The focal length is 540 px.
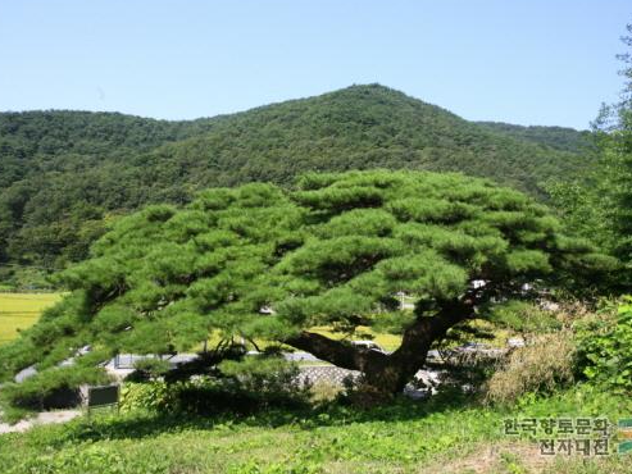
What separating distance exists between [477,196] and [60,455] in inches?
249

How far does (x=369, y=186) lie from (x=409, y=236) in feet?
5.32

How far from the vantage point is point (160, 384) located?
1089 cm

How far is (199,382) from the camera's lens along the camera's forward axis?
10288mm

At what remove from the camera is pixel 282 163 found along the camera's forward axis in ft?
167

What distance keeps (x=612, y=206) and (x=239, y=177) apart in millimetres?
40885

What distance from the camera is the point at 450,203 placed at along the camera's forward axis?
7.86 meters

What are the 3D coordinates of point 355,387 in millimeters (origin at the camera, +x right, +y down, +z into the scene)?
(659, 2496, 8951)

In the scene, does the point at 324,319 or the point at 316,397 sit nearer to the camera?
the point at 324,319

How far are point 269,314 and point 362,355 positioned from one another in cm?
223

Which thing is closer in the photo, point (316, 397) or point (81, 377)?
point (81, 377)

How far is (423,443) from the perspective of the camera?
5.02 meters

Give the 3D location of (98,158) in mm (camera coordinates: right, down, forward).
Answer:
(-29773, -10780, 73348)

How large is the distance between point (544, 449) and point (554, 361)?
6.78 ft

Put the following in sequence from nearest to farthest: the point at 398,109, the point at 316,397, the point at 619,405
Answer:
the point at 619,405 < the point at 316,397 < the point at 398,109

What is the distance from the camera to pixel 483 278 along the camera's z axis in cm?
793

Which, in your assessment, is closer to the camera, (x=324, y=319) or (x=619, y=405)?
(x=619, y=405)

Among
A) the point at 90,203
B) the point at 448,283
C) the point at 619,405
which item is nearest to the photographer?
the point at 619,405

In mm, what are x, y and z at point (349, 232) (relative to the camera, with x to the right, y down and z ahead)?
(463, -63, 7486)

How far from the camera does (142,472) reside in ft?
14.6

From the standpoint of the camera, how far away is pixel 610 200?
405 inches

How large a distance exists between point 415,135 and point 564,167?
2265 centimetres

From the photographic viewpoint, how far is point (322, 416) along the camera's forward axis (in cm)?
730
